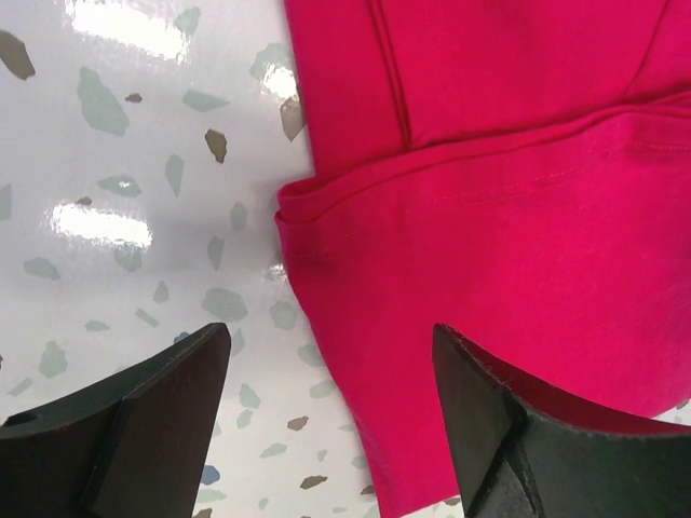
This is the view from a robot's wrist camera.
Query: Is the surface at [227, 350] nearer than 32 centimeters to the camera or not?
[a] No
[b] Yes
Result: b
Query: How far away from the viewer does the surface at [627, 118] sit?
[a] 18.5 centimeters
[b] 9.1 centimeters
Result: a
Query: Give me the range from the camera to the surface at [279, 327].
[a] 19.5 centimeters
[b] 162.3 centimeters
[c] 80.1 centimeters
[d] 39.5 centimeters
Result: a
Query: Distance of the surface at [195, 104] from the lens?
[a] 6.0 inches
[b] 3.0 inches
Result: a
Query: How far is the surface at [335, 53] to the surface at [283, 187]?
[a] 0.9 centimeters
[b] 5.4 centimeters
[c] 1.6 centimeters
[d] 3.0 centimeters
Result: b
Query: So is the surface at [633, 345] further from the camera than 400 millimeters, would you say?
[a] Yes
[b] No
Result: b
